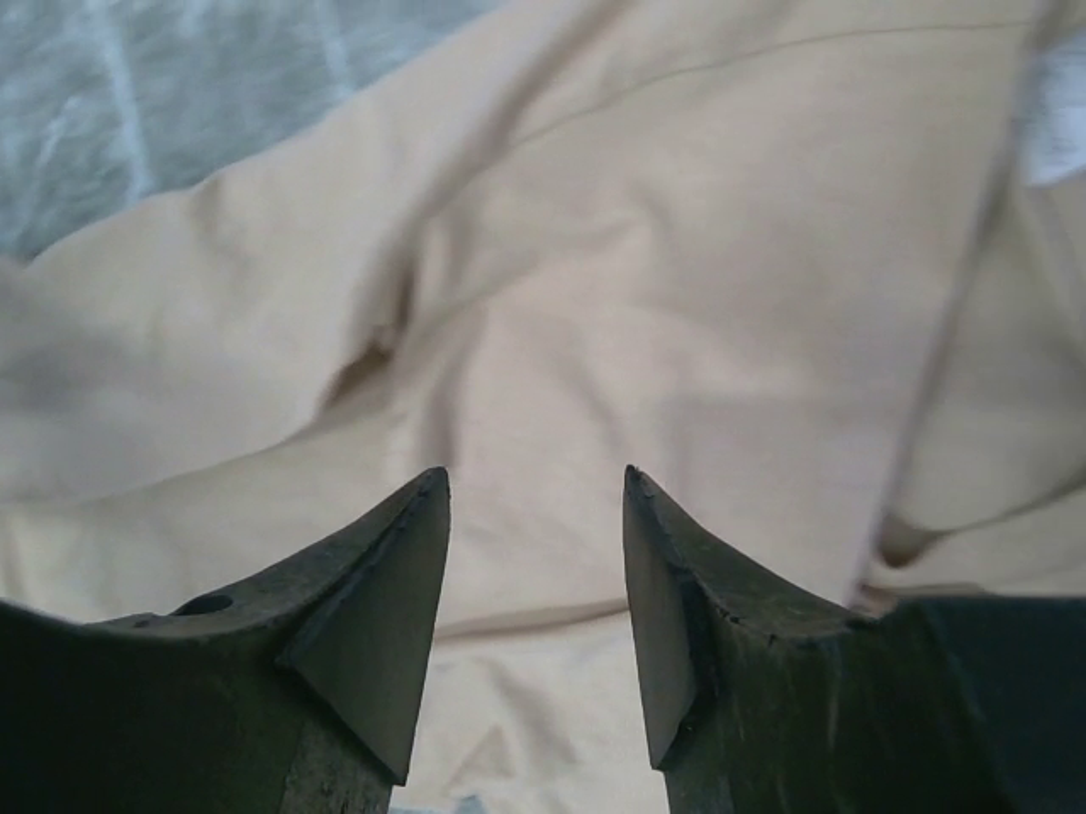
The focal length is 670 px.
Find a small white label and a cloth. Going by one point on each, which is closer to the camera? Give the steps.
Small white label: at (1054, 128), depth ≈ 16.7 cm
Cloth: at (730, 246), depth ≈ 20.3 cm
Compare the depths: 16.7 < 20.3
Closer to the camera: small white label
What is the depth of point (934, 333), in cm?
18.9
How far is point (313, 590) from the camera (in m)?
0.081
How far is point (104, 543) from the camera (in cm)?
36.4
